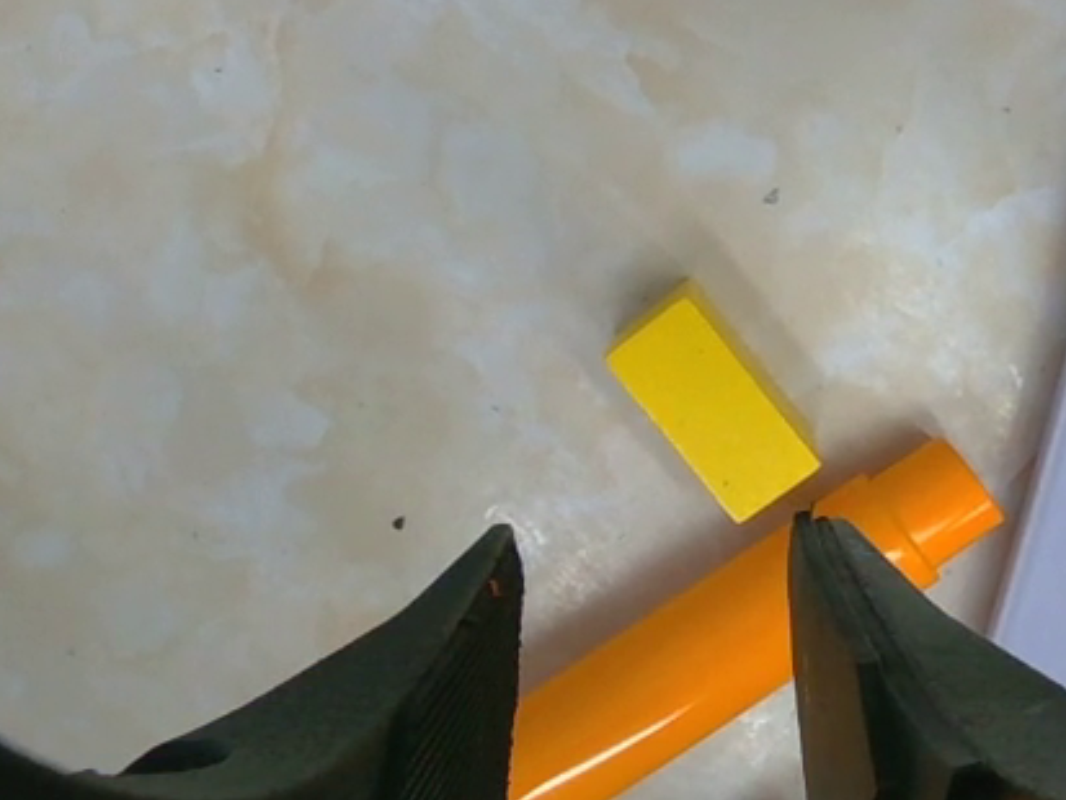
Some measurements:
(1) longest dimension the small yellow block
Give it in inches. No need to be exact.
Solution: It's 2in long.
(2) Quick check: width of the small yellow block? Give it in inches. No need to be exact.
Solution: I'd say 1in.
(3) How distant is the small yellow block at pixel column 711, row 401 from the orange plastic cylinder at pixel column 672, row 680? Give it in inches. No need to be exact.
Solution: Estimated: 3in.
